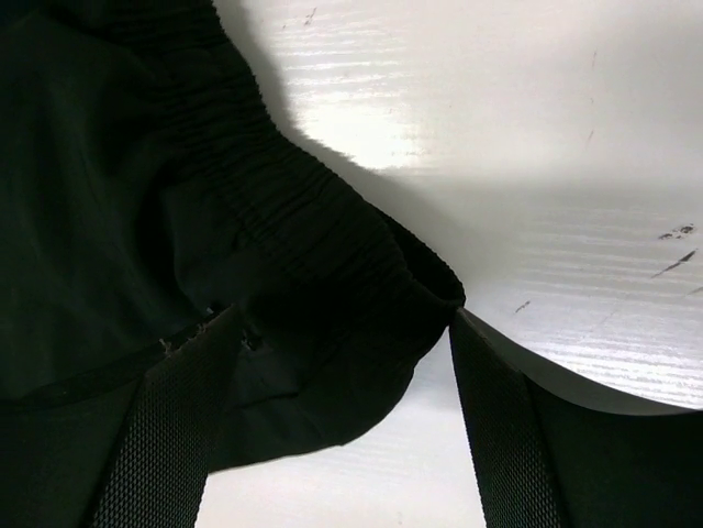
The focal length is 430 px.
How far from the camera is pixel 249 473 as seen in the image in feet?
0.751

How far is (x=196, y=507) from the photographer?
0.364 ft

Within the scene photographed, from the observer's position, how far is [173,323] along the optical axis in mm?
189

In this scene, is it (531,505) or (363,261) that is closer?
(531,505)

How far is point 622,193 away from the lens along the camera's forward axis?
0.154 metres

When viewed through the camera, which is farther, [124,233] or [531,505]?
[124,233]

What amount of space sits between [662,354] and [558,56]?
11.9 centimetres

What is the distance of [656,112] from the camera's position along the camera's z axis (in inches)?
5.75

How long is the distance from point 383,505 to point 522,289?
13.0cm

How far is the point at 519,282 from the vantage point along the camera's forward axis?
0.171 m

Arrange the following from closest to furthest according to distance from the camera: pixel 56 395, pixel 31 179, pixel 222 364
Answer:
pixel 56 395, pixel 222 364, pixel 31 179

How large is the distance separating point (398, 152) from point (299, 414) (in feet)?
0.393

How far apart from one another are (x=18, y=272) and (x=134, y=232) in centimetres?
9.1

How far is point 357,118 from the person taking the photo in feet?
0.556

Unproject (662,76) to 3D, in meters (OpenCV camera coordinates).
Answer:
(0.101, -0.062, 0.143)

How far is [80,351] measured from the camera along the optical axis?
0.703 ft

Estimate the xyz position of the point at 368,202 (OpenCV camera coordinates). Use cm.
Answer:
(0.3, -2.2, 16.8)
